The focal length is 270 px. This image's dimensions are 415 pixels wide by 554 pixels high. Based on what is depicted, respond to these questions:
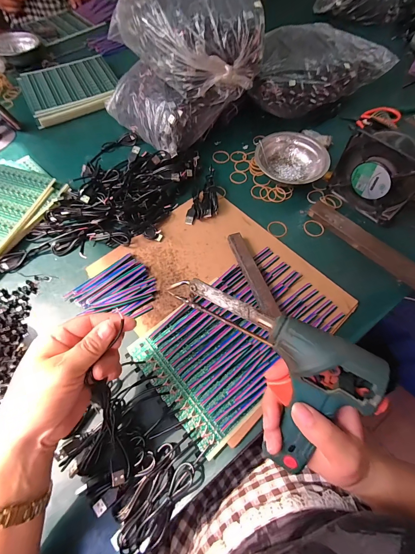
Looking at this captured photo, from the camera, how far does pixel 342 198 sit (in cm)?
47.5

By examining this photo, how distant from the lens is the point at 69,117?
0.578 meters

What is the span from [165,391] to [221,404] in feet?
0.231

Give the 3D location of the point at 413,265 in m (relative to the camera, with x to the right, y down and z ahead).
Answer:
(0.301, -0.016, 0.389)

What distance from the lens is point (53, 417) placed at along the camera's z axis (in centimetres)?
20.6

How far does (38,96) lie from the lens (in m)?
0.581

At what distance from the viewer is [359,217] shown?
459 mm

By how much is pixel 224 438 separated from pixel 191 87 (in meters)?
0.503

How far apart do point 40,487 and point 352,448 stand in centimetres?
25.4

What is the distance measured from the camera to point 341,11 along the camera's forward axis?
77.1 cm

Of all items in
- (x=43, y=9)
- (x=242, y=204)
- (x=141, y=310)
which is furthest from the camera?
(x=43, y=9)

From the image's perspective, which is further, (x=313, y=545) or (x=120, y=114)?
(x=120, y=114)

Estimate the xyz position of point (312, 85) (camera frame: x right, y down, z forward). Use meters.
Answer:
(0.209, -0.379, 0.528)

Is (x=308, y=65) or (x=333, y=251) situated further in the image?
(x=308, y=65)

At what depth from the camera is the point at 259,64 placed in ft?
1.425

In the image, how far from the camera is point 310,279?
1.308 ft

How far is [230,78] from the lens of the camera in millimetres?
421

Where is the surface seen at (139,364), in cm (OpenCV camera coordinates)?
(-8.8, 11.3, 34.5)

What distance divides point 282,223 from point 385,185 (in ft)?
0.515

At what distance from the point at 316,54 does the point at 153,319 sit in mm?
607

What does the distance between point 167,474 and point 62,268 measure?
0.323 meters

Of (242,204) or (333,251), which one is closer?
(333,251)

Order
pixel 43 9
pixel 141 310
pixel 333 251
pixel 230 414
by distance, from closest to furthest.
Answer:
pixel 230 414 < pixel 141 310 < pixel 333 251 < pixel 43 9
